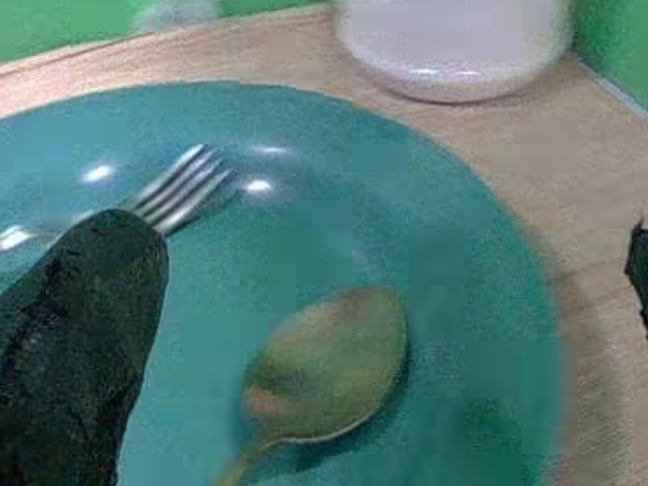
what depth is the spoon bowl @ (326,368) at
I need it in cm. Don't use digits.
Nineteen centimetres.
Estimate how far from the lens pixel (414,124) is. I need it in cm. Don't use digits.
Thirty centimetres.
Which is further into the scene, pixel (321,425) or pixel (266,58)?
Pixel (266,58).
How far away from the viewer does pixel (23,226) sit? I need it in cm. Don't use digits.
Twenty-five centimetres.
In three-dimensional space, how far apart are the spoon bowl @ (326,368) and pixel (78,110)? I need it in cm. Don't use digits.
Fifteen centimetres.
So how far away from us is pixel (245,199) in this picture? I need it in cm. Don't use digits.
Twenty-five centimetres.
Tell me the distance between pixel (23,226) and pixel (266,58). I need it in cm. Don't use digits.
Fourteen centimetres.
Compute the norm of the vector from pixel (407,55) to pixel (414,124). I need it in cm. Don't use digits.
Three centimetres.
